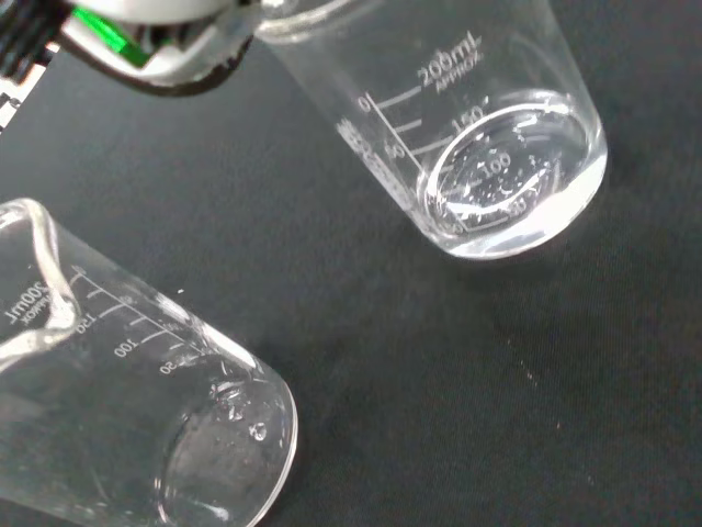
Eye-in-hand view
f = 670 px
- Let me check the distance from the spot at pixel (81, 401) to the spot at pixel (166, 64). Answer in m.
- ~0.081 m
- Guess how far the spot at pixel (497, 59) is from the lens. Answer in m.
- Estimated at 0.157 m.
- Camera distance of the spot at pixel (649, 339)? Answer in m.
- Looks like 0.162 m.
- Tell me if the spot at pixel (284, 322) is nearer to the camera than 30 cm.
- yes
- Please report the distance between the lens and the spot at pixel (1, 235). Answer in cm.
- 17.8 cm from the camera.
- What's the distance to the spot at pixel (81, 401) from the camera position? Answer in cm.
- The camera is 15.8 cm from the spot at pixel (81, 401).
